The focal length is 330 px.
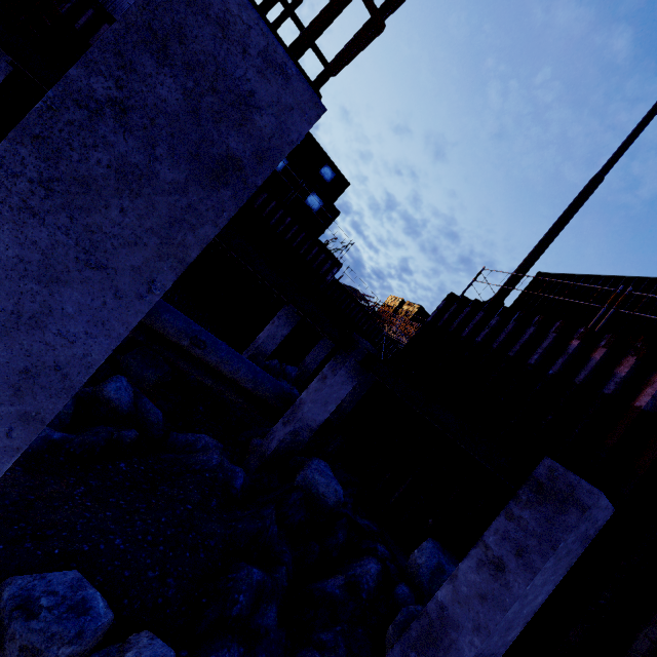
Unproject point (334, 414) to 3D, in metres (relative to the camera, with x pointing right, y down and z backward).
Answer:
(0.25, 3.83, -14.70)

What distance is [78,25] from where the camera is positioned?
11172 mm

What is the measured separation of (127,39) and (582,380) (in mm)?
8039

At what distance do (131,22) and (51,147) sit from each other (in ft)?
1.50

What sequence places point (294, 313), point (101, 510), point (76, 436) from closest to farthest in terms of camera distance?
1. point (101, 510)
2. point (76, 436)
3. point (294, 313)

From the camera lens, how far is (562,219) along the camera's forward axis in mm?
10219

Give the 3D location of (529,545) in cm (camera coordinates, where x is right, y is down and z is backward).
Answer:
(218, 236, -356)

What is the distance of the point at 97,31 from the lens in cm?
1141

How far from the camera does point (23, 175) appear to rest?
101cm

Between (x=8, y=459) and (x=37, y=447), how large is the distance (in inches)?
211

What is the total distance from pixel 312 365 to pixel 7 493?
15.2m

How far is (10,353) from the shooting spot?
113 cm

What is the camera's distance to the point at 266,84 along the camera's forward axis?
1.20m

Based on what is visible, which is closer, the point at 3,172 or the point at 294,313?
the point at 3,172

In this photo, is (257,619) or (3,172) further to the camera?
(257,619)

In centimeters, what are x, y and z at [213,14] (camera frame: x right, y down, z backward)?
(-38, -103, -108)

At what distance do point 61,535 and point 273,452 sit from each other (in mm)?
4253

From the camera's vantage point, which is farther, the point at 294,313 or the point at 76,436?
the point at 294,313

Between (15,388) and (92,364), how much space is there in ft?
0.80

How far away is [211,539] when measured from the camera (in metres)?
4.88

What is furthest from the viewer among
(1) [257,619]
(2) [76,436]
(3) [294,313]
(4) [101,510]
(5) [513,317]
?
(3) [294,313]

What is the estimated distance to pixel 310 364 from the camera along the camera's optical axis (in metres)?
19.0

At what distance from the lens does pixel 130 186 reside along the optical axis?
1.13 m
